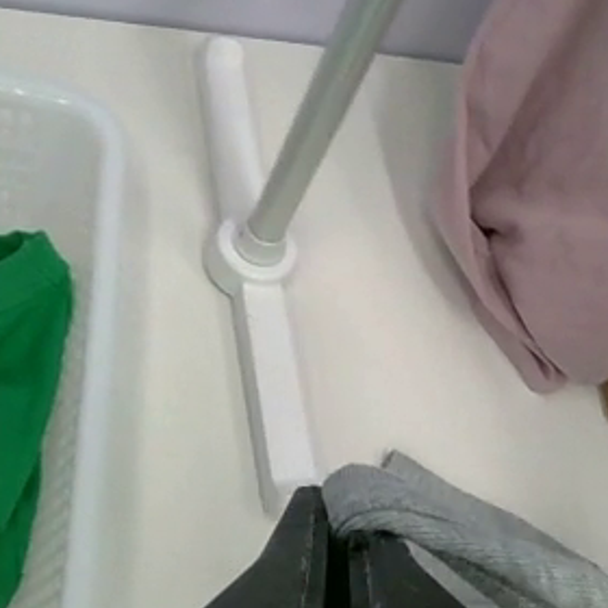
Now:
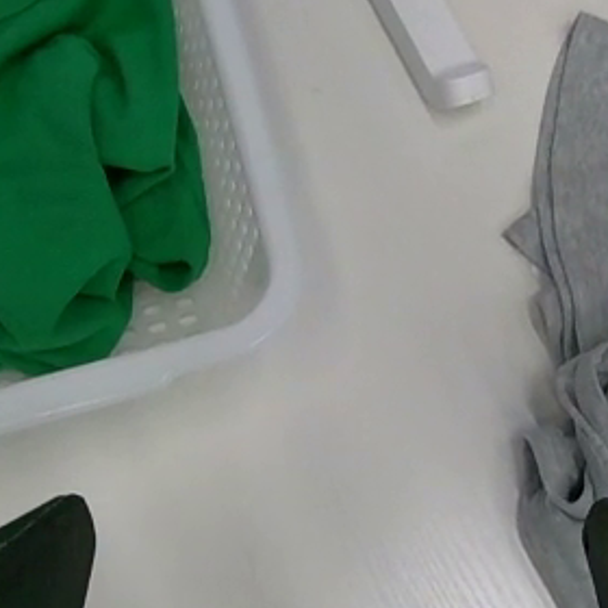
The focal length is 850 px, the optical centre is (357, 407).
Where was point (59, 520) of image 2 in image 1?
on the gripper
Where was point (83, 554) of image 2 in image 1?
on the gripper
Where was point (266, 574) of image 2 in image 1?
out of view
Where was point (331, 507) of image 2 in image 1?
out of view
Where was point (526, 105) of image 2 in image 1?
hidden
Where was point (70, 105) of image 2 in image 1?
out of view
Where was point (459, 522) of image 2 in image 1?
out of view
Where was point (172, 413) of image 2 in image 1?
out of view
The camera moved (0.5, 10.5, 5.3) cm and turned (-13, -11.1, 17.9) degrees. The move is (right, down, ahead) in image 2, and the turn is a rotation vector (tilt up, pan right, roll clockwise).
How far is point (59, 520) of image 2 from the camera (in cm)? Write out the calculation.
Same point in image 1: it moves with the camera, so can't triangulate
Depth by eye: about 13.1 cm
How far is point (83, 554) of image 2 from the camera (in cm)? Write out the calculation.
Same point in image 1: it moves with the camera, so can't triangulate
Depth by eye: about 14.4 cm
